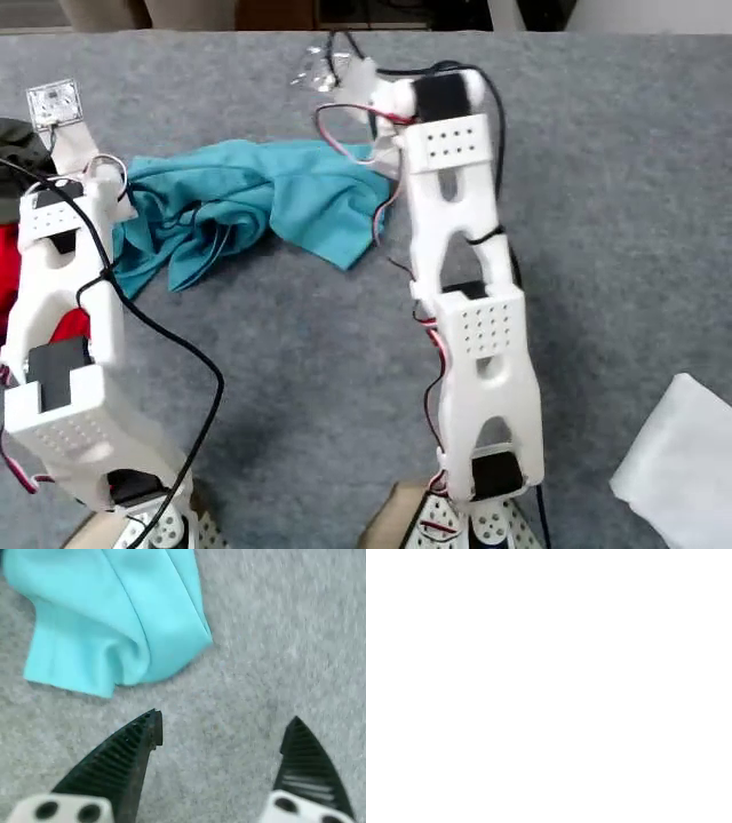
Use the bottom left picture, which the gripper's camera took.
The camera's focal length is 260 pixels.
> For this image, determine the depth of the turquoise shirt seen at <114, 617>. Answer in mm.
200 mm
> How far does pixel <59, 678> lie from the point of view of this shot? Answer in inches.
7.6 in
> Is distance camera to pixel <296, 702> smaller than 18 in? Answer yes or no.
yes
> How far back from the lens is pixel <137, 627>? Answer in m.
0.207 m
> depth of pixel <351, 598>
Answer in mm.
263 mm
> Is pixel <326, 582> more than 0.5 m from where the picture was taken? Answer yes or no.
no
